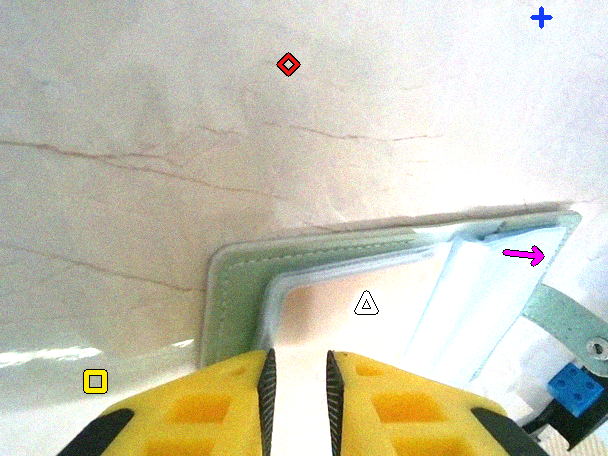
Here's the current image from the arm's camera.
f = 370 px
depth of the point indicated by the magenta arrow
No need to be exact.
0.16 m
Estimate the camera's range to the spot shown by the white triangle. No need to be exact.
0.11 m
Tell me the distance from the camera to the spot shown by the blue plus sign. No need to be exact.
0.09 m
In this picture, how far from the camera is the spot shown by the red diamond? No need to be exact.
0.06 m
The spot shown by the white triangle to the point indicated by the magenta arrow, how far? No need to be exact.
0.10 m
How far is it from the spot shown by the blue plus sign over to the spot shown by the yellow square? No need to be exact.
0.13 m
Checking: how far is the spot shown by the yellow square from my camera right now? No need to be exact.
0.08 m
